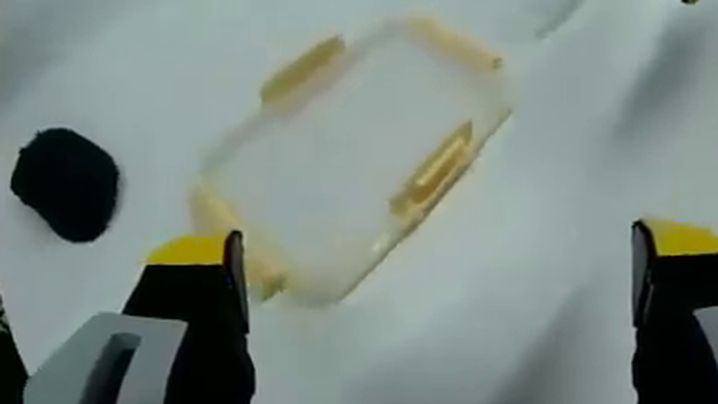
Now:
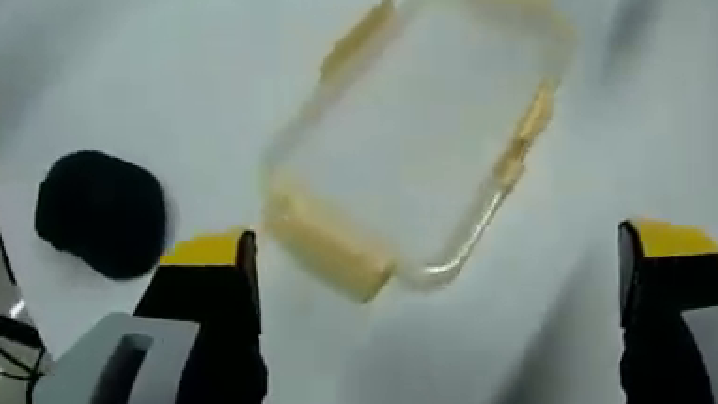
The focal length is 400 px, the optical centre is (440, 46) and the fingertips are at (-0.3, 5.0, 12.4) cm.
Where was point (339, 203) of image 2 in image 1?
[256, 213]
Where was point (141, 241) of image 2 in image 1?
[93, 211]
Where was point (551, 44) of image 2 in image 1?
[491, 97]
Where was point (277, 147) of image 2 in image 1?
[217, 153]
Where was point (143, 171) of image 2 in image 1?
[106, 155]
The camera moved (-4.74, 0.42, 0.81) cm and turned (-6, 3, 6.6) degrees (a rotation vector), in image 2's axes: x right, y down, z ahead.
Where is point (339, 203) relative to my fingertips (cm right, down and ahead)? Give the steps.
In image 1: (256, 213)
Lens distortion: too large to triangulate
Estimated depth: about 17.3 cm
Right of the camera: about -4.7 cm
Down from the camera: about 7.4 cm
Offset = (right, down, depth) - fingertips = (-4.7, 7.4, 17.3) - (-0.3, 5.0, 12.4) = (-4.4, 2.4, 4.9) cm
Between the fingers? no
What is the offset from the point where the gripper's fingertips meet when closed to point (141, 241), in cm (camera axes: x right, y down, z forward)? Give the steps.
In image 1: (93, 211)
Lens distortion: too large to triangulate
Estimated depth: about 13.4 cm
Right of the camera: about -14.3 cm
Down from the camera: about 9.3 cm
Offset = (right, down, depth) - fingertips = (-14.3, 9.3, 13.4) - (-0.3, 5.0, 12.4) = (-14.0, 4.3, 1.0) cm
Between the fingers? no
